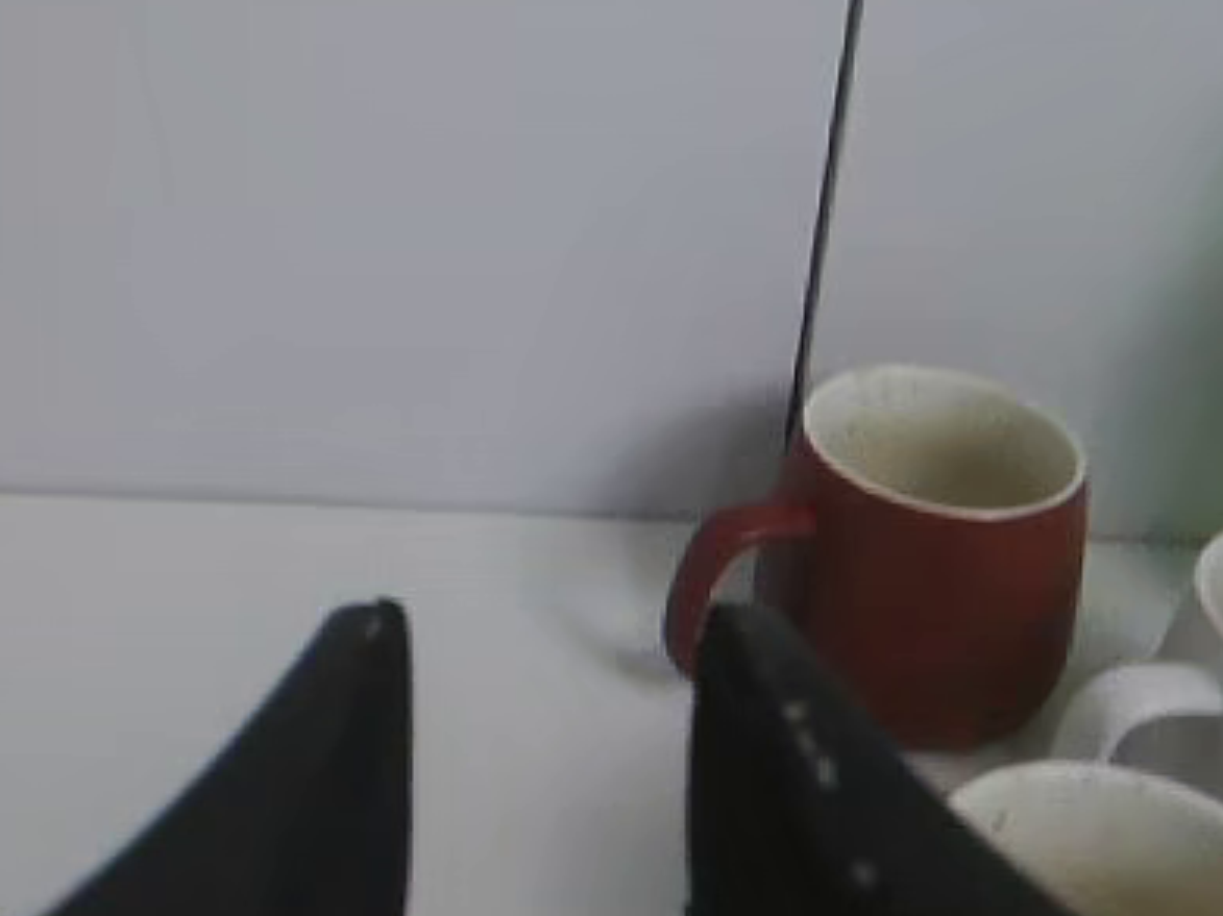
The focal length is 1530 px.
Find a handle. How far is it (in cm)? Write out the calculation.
Location: (736, 529)
Edge pixels: (664, 636), (778, 503)
Apparent span = sqrt((778 - 664)**2 + (636 - 503)**2) = 175 px
True span ~ 4.9 cm
Depth = focal length * true span / apparent span = 1530 * 4.9 / 175 = 42.8 cm
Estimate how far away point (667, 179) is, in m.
0.481
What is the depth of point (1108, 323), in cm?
50.6
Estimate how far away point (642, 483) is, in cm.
52.8
